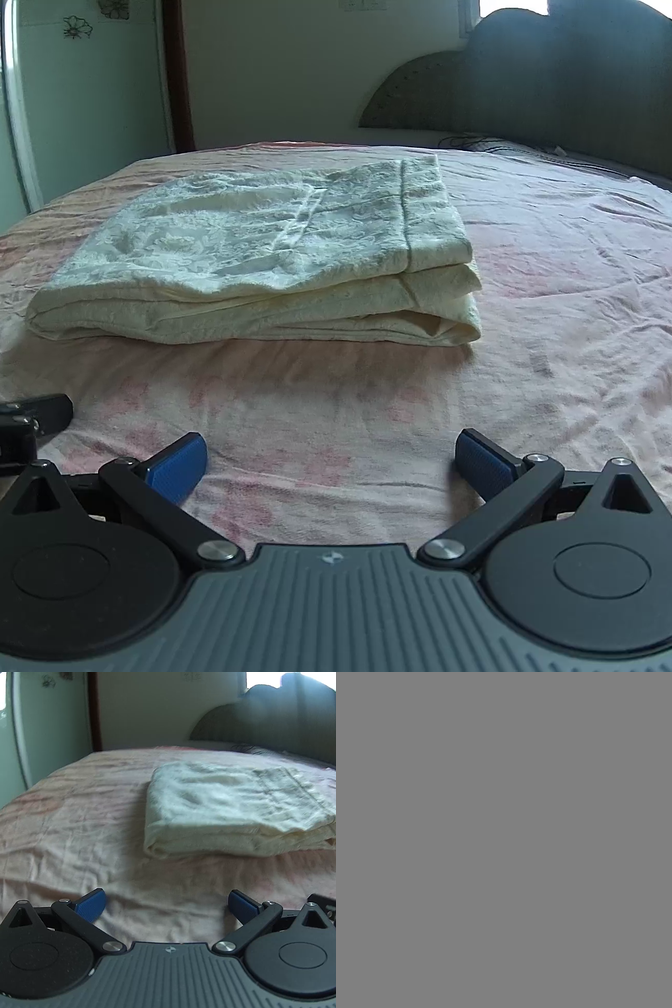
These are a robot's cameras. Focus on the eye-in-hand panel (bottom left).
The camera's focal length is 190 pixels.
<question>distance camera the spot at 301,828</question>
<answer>It's roughly 6.7 in from the lens.</answer>
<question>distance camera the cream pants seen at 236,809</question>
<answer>It's roughly 8.4 in from the lens.</answer>
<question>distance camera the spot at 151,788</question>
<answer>It's roughly 9.3 in from the lens.</answer>
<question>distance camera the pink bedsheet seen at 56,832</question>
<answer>It's roughly 8.5 in from the lens.</answer>
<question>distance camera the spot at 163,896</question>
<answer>It's roughly 5.7 in from the lens.</answer>
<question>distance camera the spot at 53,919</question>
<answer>It's roughly 3.2 in from the lens.</answer>
